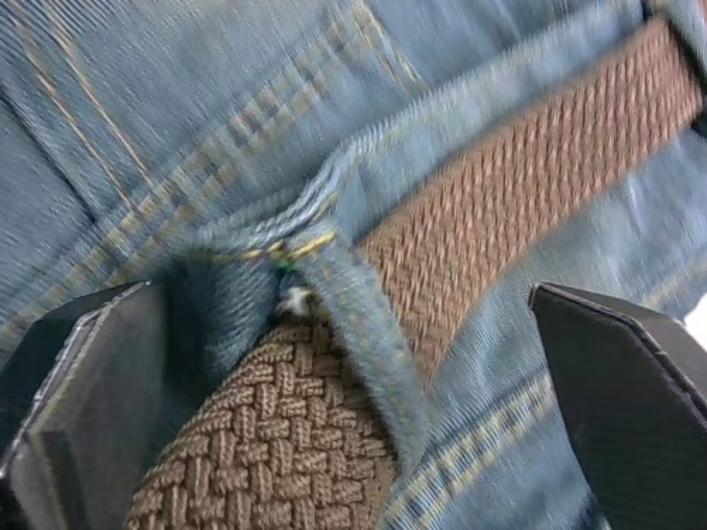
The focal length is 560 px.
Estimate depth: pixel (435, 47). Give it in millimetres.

roughly 145 millimetres

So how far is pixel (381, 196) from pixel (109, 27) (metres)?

roughly 0.06 metres

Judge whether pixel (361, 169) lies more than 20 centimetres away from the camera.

no

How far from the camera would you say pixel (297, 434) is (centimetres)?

roughly 8 centimetres

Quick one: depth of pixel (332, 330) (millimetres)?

roughly 89 millimetres

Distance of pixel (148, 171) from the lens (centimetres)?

roughly 11 centimetres

